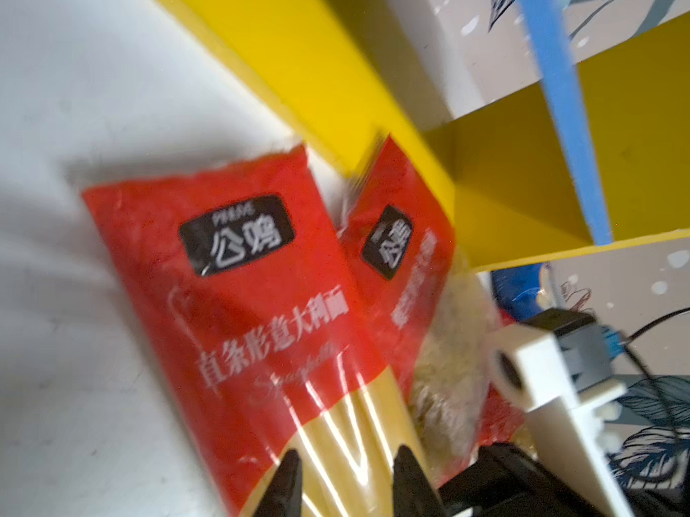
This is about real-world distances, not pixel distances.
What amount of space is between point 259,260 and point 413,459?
82mm

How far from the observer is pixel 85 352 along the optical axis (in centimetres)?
11.9

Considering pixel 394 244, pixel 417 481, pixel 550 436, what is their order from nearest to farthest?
pixel 417 481 < pixel 550 436 < pixel 394 244

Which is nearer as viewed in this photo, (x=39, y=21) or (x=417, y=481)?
(x=417, y=481)

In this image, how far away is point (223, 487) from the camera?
0.126 metres

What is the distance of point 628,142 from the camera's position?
295 mm

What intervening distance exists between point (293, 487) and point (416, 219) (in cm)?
18.5

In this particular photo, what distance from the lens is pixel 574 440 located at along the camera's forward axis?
153mm

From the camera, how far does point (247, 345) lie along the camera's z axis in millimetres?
127

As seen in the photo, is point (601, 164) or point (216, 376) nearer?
point (216, 376)

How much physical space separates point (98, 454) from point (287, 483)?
0.082 metres

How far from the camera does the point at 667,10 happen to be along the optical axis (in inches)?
20.24

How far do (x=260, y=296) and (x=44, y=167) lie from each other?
8.4cm

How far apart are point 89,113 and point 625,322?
34.06 inches

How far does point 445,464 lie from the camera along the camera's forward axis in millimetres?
231

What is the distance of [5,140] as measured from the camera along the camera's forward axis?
11.3 centimetres

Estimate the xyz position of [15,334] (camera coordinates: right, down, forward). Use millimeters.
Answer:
(-102, 22, 107)

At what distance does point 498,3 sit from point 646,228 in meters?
0.422

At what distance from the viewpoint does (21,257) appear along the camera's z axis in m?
0.111

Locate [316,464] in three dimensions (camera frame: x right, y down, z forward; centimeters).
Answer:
(-1.1, 7.7, 13.6)

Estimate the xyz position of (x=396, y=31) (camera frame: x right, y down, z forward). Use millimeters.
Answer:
(51, -210, 343)

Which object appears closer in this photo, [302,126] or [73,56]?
[73,56]

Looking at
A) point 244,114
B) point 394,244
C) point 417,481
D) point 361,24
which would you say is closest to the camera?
point 417,481
